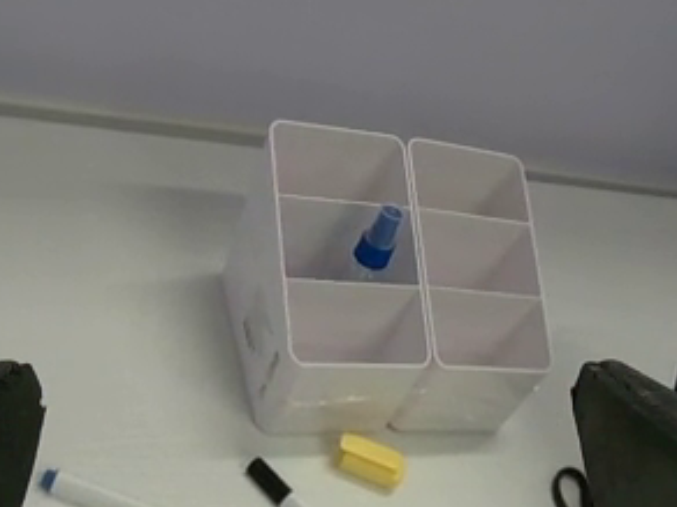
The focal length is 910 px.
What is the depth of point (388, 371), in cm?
54.1
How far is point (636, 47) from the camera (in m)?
0.87
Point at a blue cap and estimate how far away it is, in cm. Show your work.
Location: (376, 244)
Edges: (365, 267), (395, 207)
Size in the image = sqrt((395 - 365)^2 + (267 - 207)^2) = 67 px
Real size ≈ 4.3 cm
Distance from the camera = focal length * real size / size in the image = 910 * 4.3 / 67 = 58.4 cm
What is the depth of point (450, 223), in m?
0.61
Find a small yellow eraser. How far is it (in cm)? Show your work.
Location: (367, 461)
Edges: (339, 448), (403, 474)
Size in the image = sqrt((403 - 339)^2 + (474 - 448)^2) = 69 px
Real size ≈ 4.3 cm
Distance from the camera = focal length * real size / size in the image = 910 * 4.3 / 69 = 56.7 cm
